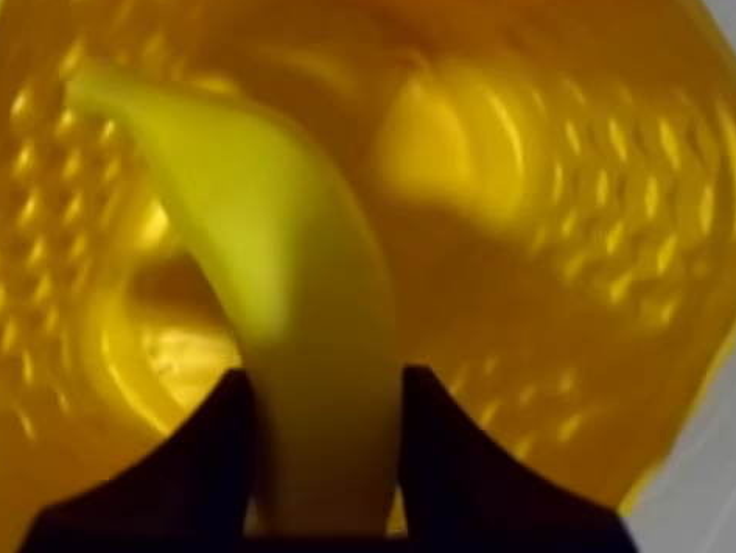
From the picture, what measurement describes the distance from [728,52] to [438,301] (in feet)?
0.57

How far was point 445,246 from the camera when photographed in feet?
0.68

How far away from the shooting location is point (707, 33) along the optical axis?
8.61 inches

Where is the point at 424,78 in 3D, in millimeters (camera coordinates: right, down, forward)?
(19, -65, 193)

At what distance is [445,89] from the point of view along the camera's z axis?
0.632ft

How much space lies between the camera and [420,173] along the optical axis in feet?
0.67

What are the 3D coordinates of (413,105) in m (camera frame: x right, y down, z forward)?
(0.015, -0.057, 0.196)

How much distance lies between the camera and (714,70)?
222mm

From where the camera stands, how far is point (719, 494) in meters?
0.26

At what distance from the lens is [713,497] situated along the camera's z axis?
26.4 centimetres

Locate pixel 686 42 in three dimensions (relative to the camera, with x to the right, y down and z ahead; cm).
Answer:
(13.7, -9.9, 21.9)

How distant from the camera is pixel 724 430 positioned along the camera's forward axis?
25.6cm

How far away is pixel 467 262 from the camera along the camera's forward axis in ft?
0.68
